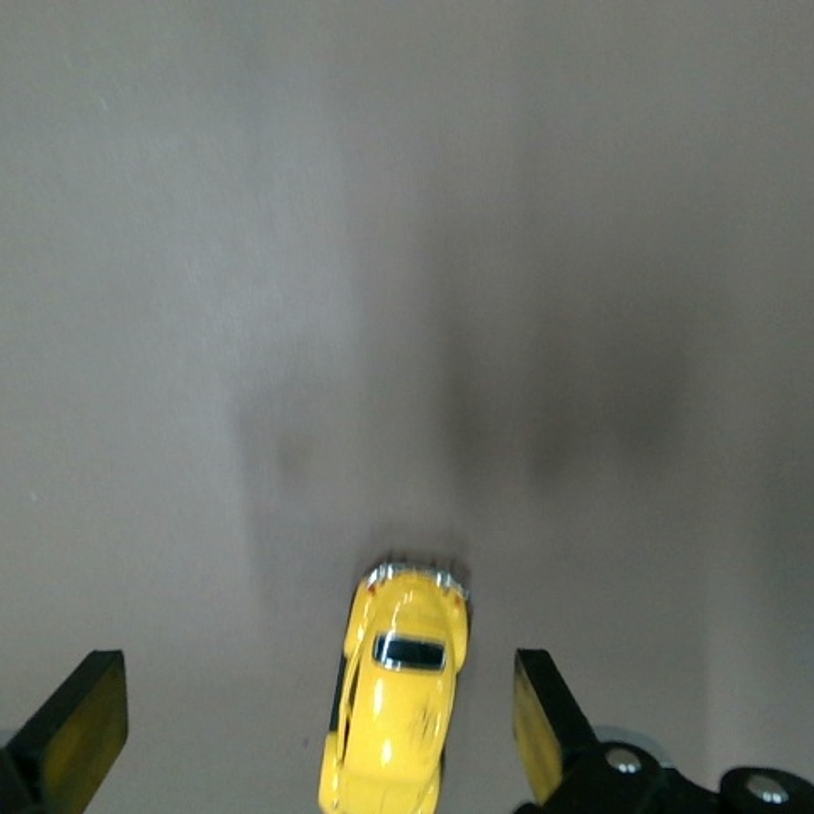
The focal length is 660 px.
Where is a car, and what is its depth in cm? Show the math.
Pixel: (409, 626)
Opposite edges: (338, 680), (453, 702)
Size in pixels = √((453 − 338)² + (702 − 680)²) = 117 px
Actual size ≈ 4.2 cm
Distance = focal length × actual size / size in pixels = 660 × 4.2 / 117 = 23.7 cm
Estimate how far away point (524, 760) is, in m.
0.14
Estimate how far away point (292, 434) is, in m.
0.25
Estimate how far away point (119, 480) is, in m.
0.25
